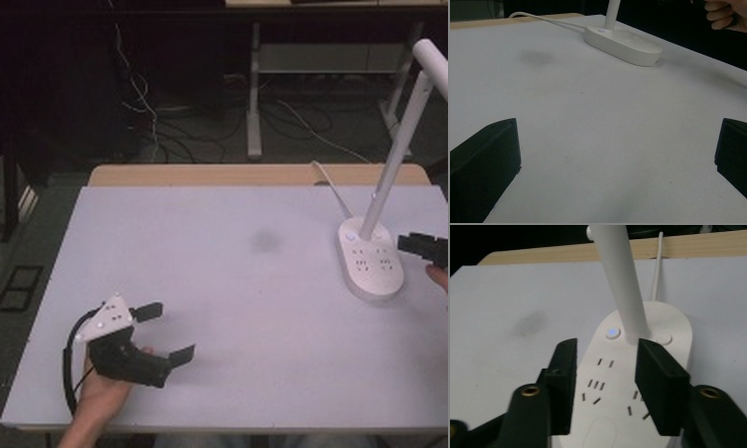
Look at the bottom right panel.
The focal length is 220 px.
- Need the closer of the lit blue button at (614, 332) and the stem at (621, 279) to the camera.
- the stem
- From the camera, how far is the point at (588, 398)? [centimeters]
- 19.1 centimeters
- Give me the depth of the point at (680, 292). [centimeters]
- 27.5 centimeters
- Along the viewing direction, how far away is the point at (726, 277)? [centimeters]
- 26.7 centimeters
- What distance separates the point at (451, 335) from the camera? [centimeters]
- 39.1 centimeters
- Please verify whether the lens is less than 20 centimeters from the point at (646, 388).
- yes
